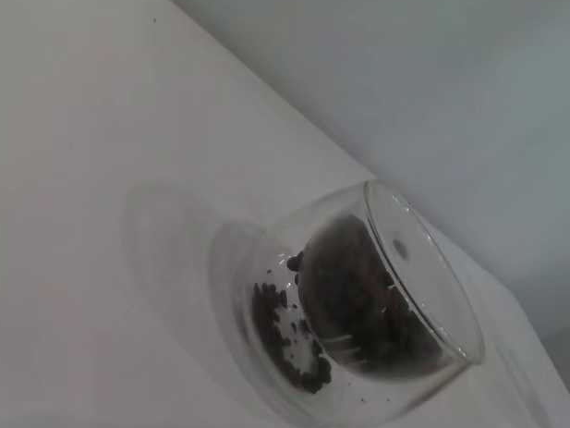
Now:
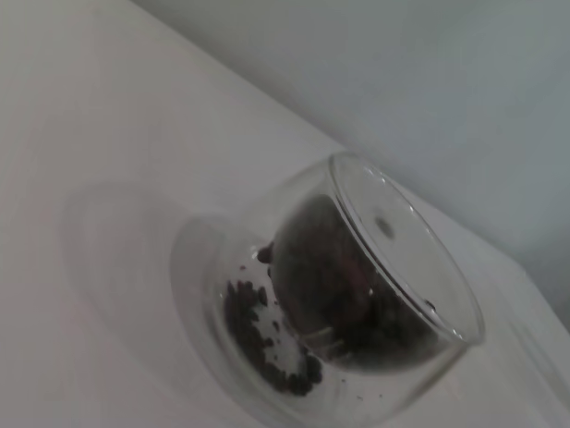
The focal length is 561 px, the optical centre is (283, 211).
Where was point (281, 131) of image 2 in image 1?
[304, 145]
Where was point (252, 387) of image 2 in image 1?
[272, 381]
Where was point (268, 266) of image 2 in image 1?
[296, 274]
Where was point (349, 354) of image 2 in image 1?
[364, 361]
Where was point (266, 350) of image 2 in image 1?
[284, 349]
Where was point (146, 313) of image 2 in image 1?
[188, 305]
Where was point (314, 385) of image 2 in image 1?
[324, 384]
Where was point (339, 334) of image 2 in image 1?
[357, 342]
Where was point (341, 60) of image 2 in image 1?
[366, 83]
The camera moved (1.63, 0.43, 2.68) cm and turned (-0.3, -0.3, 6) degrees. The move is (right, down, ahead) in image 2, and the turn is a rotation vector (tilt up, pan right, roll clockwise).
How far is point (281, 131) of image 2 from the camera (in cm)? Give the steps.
In image 1: (304, 145)
Lens distortion: small
Corrected for the turn = (304, 145) rotated by (0.3, 0.3, -6) degrees = (300, 140)
Parallax in x = 300 − 281 = 19 px
Pixels from centre = 300 − 283 = 17 px
Depth = (focal length × move right − pixels from centre × move ahead) ÷ parallax = (561 × 1.63 − 17 × 2.68) ÷ 19 = (914.43 − 45.56) ÷ 19 = 868.87 ÷ 19 = 45.7 cm
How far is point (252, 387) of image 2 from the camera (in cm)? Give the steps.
In image 1: (272, 381)
Lens distortion: small
Corrected for the turn = (272, 381) rotated by (0.3, 0.3, -6) degrees = (293, 378)
Parallax in x = 293 − 252 = 41 px
Pixels from centre = 293 − 283 = 10 px
Depth = (focal length × move right − pixels from centre × move ahead) ÷ parallax = (561 × 1.63 − 10 × 2.68) ÷ 41 = (914.43 − 26.8) ÷ 41 = 887.63 ÷ 41 = 21.6 cm
